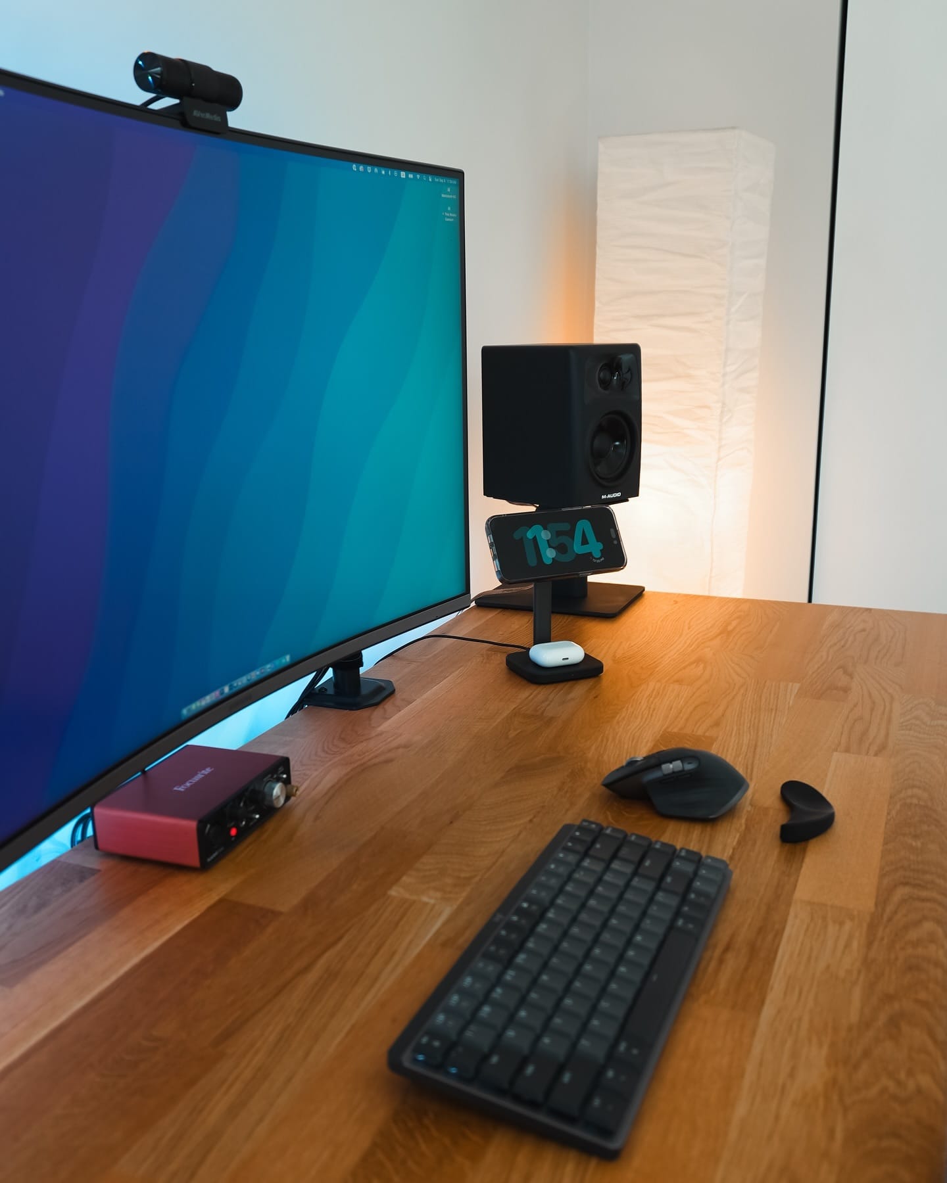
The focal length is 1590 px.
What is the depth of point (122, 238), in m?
1.119
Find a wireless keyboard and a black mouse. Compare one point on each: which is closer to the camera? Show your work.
Wireless keyboard: at (571, 987), depth ≈ 105.8 cm
Black mouse: at (680, 782), depth ≈ 130.6 cm
Comparison: 105.8 < 130.6
Answer: wireless keyboard
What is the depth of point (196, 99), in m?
1.177
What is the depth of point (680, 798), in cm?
129.3
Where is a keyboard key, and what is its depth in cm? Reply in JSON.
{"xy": [659, 986], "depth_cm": 106.7}
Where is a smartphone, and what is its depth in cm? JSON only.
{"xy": [554, 543], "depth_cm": 162.5}
